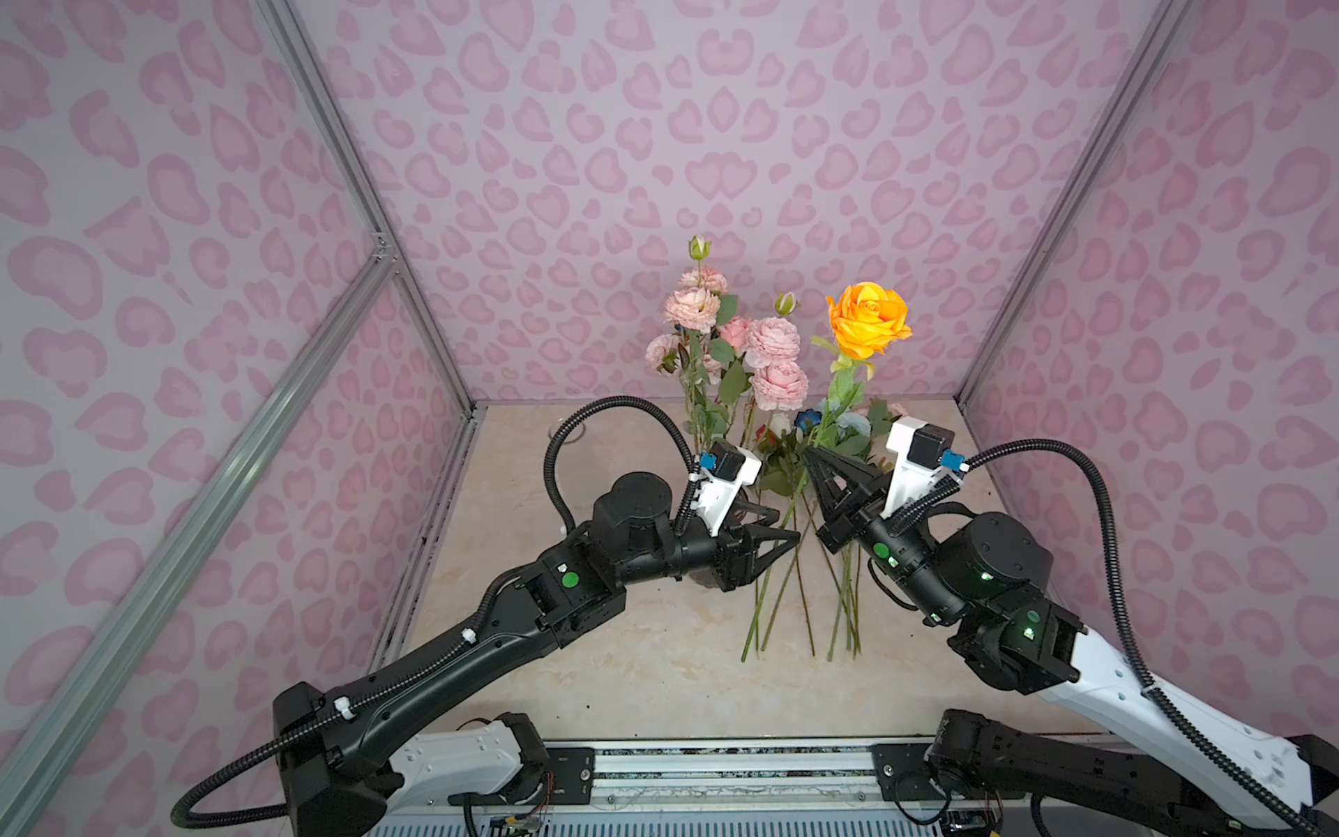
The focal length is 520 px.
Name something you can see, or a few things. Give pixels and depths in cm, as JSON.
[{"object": "aluminium frame corner post", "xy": [360, 183], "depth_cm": 85.2}, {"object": "aluminium frame post", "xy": [1156, 42], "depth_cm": 72.3}]
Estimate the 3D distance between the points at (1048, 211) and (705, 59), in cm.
65.6
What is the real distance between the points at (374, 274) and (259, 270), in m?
0.20
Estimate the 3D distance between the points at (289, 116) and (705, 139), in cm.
60.5
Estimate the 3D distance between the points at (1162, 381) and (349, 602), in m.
1.32
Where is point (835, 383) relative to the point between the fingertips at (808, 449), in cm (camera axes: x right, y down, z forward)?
1.3, -6.4, -5.7
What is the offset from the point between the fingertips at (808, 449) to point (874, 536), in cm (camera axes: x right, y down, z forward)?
4.9, 8.2, -6.2
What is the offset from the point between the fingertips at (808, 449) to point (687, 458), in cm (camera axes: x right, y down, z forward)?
-12.9, 0.9, -3.7
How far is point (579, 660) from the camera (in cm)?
86.1
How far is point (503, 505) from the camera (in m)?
1.06
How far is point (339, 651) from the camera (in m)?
0.84
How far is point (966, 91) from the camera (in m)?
0.80
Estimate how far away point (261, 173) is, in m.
0.69
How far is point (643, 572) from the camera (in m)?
0.53
